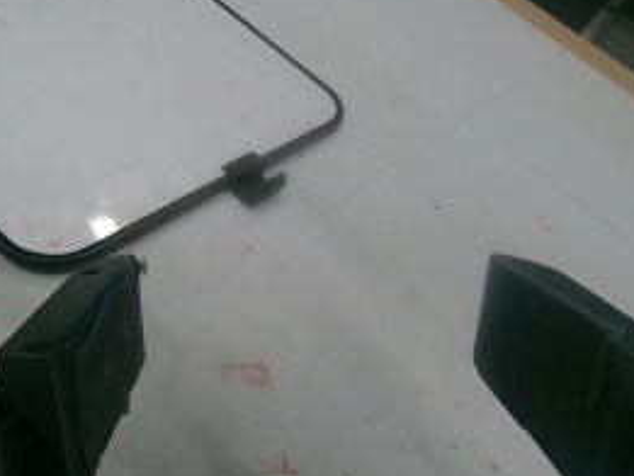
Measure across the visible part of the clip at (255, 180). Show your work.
Actual size ≈ 1.8 cm
Opposite edges: (241, 156), (265, 198)
Size in pixels = √((265 − 241)² + (198 − 156)²) = 48 px
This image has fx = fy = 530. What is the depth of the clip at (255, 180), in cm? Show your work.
Depth = focal length × actual size ÷ size in pixels = 530 × 1.8 ÷ 48 = 19.9 cm
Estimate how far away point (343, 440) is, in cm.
15.2
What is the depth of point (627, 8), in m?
1.35
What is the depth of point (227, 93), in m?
0.22
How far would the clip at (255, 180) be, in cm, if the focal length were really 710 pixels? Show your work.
Depth = focal length × actual size ÷ size in pixels = 710 × 1.8 ÷ 48 = 26.6 cm
